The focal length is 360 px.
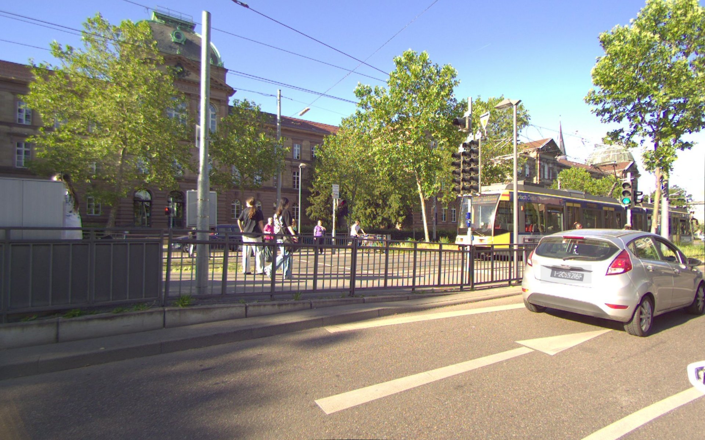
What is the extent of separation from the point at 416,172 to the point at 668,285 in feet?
62.5

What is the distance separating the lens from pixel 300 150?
188 feet

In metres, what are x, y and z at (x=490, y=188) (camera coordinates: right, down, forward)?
(5.61, -1.35, 15.00)

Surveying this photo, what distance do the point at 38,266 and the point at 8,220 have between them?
1.76 feet

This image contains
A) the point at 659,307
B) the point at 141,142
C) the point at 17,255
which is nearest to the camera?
the point at 17,255

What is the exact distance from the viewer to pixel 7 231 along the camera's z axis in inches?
148

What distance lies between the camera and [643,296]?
16.9 ft

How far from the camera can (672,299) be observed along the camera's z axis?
235 inches

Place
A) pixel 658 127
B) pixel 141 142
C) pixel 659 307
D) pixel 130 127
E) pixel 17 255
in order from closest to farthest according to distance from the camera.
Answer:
pixel 17 255 < pixel 659 307 < pixel 658 127 < pixel 130 127 < pixel 141 142

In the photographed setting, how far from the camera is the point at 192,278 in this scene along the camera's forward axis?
4.90 metres

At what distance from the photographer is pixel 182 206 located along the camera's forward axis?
4993 mm

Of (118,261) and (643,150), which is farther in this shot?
(643,150)

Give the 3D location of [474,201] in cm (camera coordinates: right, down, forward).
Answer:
(586, -100, 1779)

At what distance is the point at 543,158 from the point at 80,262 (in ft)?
263

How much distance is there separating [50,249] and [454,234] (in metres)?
13.8

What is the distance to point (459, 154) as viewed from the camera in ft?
38.5

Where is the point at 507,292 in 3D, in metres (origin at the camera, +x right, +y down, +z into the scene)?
(3.21, 1.41, 7.64)

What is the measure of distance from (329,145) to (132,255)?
30.2m

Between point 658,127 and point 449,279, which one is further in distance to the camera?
point 658,127

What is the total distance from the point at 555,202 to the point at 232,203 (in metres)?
46.8

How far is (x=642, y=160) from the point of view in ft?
56.5

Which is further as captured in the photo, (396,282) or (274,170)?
(274,170)

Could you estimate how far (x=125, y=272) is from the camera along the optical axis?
424 centimetres
